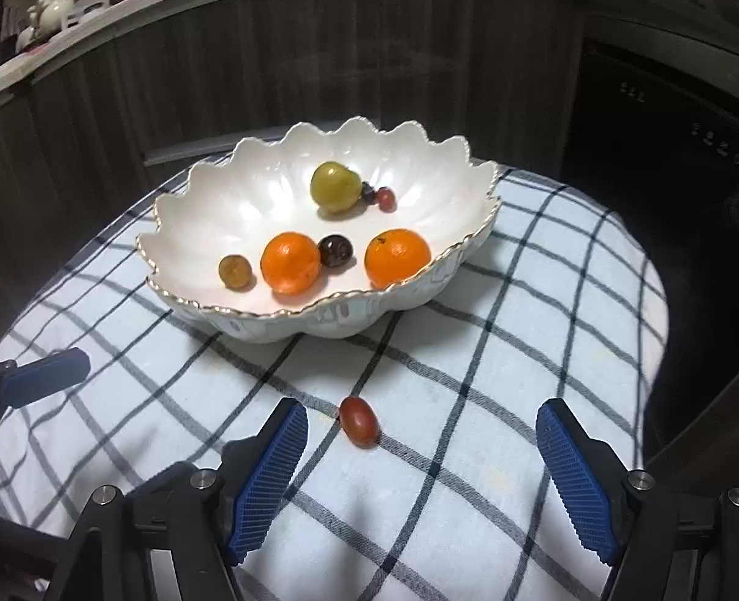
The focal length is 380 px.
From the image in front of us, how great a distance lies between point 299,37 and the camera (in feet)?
1.942

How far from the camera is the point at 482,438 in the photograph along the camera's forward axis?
0.602 ft

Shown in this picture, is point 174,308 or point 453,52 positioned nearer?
point 174,308

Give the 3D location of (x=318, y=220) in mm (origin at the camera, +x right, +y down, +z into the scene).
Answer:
(-48, -74, 345)

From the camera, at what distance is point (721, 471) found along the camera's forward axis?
0.260 m

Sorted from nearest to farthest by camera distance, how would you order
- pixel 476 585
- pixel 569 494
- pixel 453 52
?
pixel 569 494
pixel 476 585
pixel 453 52

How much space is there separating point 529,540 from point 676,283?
44.2 centimetres

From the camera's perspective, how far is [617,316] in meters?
0.231

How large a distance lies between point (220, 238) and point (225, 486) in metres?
0.287

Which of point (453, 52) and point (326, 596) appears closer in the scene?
point (326, 596)

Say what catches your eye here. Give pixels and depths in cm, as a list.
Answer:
- tomato (360, 421): 18.7 cm

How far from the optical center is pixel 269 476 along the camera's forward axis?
3.50 inches

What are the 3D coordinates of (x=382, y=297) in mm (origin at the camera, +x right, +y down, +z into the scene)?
(7, -1, 192)

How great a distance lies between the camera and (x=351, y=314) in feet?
0.626

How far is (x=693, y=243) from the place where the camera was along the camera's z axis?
0.339m

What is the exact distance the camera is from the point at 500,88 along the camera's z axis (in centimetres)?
64.6

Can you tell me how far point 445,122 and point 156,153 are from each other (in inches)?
26.64

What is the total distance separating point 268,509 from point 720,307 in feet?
1.568
